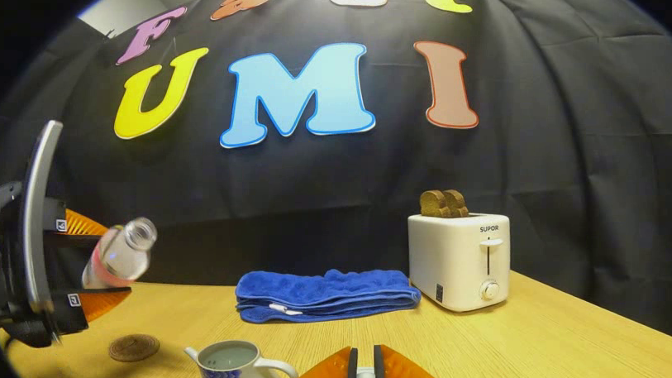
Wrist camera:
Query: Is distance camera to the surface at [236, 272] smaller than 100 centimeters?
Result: Yes.
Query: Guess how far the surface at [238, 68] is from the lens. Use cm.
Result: Approximately 65.1 centimeters.
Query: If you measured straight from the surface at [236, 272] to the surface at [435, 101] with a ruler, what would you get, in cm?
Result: Approximately 71.0 centimeters.
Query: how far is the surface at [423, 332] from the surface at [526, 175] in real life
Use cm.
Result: Approximately 56.0 centimeters.
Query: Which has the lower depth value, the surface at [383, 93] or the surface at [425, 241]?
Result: The surface at [425, 241].
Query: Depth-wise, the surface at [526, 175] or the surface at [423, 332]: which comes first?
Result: The surface at [423, 332].
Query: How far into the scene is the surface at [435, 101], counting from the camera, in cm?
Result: Approximately 63.4 centimeters.
